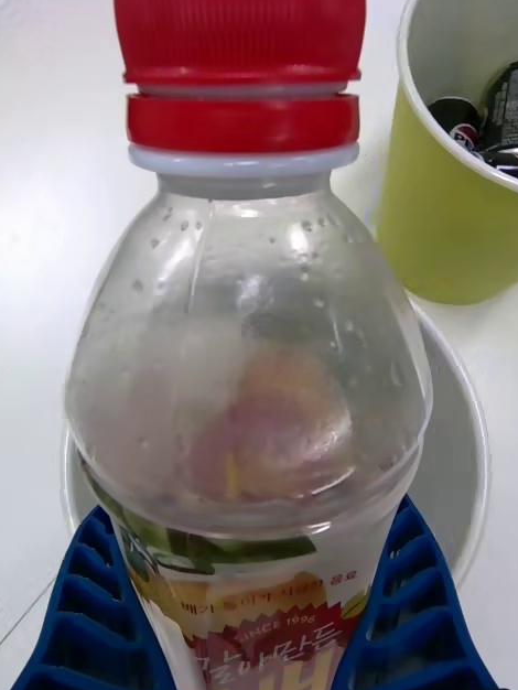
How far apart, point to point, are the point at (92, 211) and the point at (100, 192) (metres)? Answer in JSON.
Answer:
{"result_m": 0.026}
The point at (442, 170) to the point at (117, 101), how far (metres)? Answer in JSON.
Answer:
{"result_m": 0.445}
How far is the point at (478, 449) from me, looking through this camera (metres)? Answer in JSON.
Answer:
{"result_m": 0.197}
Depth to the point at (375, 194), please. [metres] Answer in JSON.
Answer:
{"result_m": 0.477}
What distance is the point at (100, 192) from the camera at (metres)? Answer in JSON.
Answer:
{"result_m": 0.506}
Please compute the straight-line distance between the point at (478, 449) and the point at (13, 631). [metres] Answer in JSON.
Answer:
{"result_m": 0.446}
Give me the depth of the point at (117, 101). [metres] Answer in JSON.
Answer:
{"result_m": 0.538}
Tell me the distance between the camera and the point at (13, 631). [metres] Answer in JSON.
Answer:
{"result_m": 0.399}
